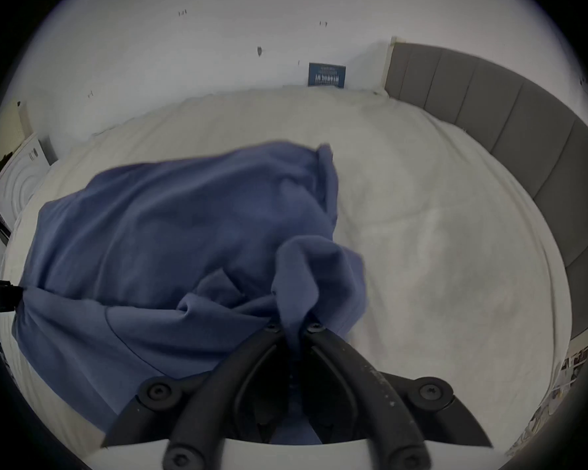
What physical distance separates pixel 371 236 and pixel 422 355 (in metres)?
0.108

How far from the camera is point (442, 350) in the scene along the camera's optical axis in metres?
0.097

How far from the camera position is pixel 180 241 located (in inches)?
5.49

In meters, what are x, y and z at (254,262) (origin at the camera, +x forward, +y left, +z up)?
(0.131, 0.028, -0.019)

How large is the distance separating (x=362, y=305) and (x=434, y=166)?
26.1 centimetres

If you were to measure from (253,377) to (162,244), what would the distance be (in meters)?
0.136

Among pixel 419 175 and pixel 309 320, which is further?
pixel 419 175

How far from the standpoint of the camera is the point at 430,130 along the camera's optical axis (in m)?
0.320

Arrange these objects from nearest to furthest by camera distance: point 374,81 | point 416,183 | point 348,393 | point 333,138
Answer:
point 348,393
point 416,183
point 333,138
point 374,81

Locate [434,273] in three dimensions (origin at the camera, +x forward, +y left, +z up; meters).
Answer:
(0.134, -0.125, -0.035)

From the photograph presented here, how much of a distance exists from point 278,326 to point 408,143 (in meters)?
0.344

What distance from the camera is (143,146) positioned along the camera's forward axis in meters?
0.275

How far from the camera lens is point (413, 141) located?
274 millimetres

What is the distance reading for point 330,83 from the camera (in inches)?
27.33

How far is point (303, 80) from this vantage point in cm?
67.9

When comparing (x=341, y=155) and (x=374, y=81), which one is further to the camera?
(x=374, y=81)

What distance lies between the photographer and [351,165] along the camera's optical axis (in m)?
0.214

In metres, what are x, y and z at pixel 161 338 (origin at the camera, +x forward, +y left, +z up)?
(0.094, 0.090, -0.070)

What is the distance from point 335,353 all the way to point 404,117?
1.747ft

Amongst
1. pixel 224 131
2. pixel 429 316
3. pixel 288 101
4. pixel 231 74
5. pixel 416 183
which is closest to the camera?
pixel 429 316

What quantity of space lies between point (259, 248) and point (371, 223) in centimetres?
10.3

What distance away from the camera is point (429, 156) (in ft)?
0.800

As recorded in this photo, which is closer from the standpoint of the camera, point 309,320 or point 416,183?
point 309,320
